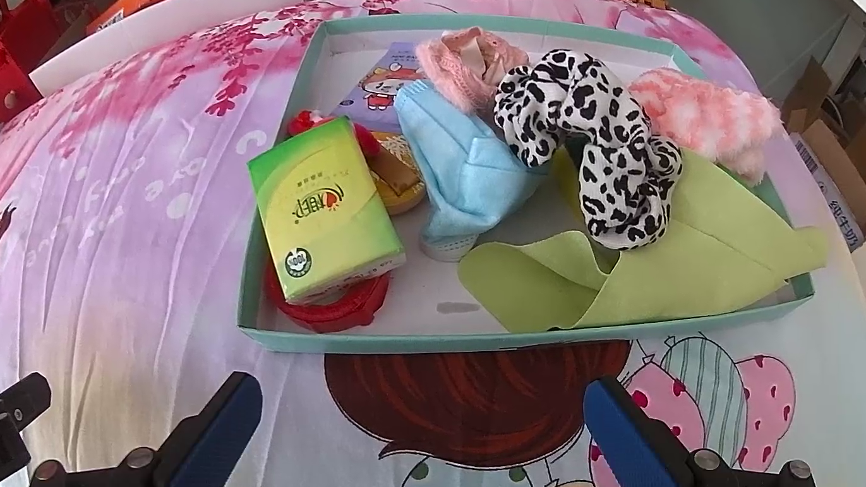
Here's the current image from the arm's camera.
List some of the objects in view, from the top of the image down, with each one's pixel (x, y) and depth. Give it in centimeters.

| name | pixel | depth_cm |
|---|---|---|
| shallow teal box | [336, 55] | 26.4 |
| pink fluffy scrunchie | [467, 67] | 16.4 |
| pink fluffy scrunchie | [727, 127] | 12.8 |
| black spotted scrunchie | [628, 174] | 11.1 |
| light blue cloth | [473, 180] | 14.4 |
| green tissue pack | [326, 225] | 14.0 |
| green felt cloth | [722, 249] | 13.1 |

